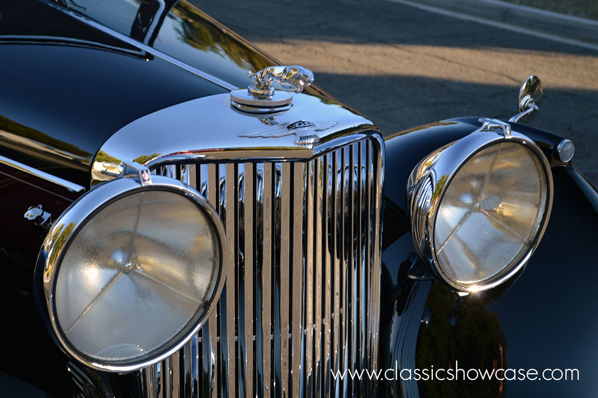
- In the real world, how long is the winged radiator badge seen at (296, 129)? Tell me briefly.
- 0.15 metres.
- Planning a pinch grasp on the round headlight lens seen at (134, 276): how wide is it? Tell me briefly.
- Just about 0.27 metres.
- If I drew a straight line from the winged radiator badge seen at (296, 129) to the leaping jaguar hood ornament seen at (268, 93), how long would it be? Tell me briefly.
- The distance is about 0.08 metres.
